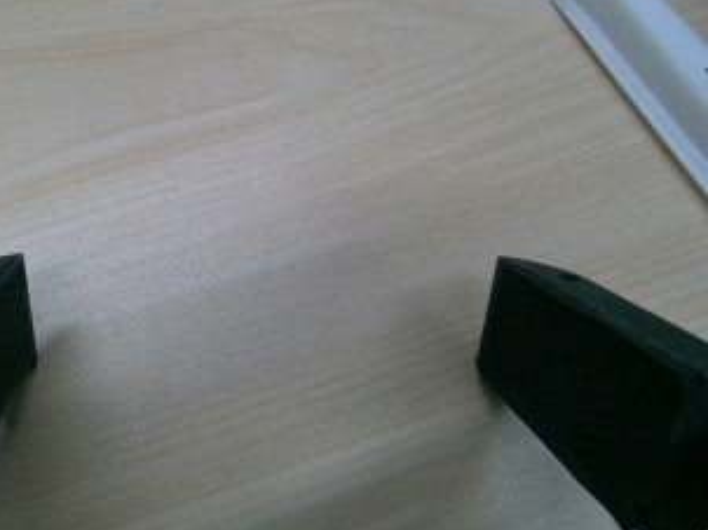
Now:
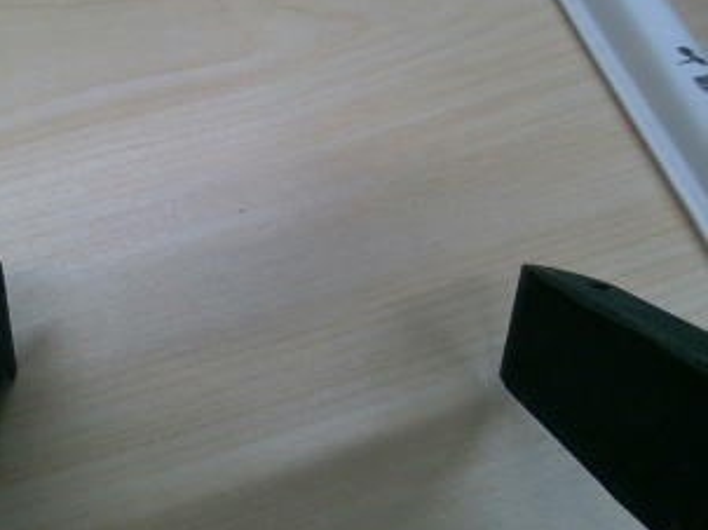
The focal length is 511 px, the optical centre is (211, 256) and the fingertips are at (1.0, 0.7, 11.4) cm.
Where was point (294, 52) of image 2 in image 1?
[312, 91]
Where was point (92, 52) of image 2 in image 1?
[111, 100]
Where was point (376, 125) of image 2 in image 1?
[400, 159]
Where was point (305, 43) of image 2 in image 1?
[323, 81]
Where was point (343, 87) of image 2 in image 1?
[364, 123]
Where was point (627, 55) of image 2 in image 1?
[651, 77]
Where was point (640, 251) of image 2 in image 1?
[690, 278]
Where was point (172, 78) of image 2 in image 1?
[192, 122]
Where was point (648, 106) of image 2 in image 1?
[679, 128]
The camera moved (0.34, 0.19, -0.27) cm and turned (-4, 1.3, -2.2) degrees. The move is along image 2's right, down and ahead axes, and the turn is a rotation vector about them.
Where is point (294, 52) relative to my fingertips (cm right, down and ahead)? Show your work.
In image 1: (312, 91)
Lens distortion: small
With the camera's turn undone = (312, 91) rotated by (4, -1.3, 2.2) degrees = (309, 55)
Parallax in x = 309 - 294 = 15 px
Pixels from centre = 309 - 211 = 98 px
Depth = (focal length × move right - pixels from centre × move ahead) / parallax = (511 × 0.34 - 98 × (-0.27)) / 15 = (173.74 - (-26.46)) / 15 = 200.2 / 15 = 13.3 cm
Right of the camera = (x - centre x) × depth / focal length = (294 - 211) × 13.3 / 511 = 2.2 cm
Down from the camera = (y - centre y) × depth / focal length = (52 - 256) × 13.3 / 511 = -5.3 cm
From the fingertips = (right, down, depth) - fingertips = (2.2, -5.3, 13.3) - (1.0, 0.7, 11.4) = (1.2, -6.0, 1.9) cm
Is that point where the fingertips would close? no
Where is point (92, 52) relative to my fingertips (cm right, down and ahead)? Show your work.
In image 1: (111, 100)
Lens distortion: small
With the camera's turn undone = (111, 100) rotated by (4, -1.3, 2.2) degrees = (103, 55)
Parallax in x = 103 - 92 = 11 px
Pixels from centre = 103 - 211 = -108 px
Depth = (focal length × move right - pixels from centre × move ahead) / parallax = (511 × 0.34 - (-108) × (-0.27)) / 11 = (173.74 - 29.16) / 11 = 144.58 / 11 = 13.1 cm
Right of the camera = (x - centre x) × depth / focal length = (92 - 211) × 13.1 / 511 = -3.1 cm
Down from the camera = (y - centre y) × depth / focal length = (52 - 256) × 13.1 / 511 = -5.2 cm
From the fingertips = (right, down, depth) - fingertips = (-3.1, -5.2, 13.1) - (1.0, 0.7, 11.4) = (-4.1, -5.9, 1.7) cm
Is that point where the fingertips would close? no
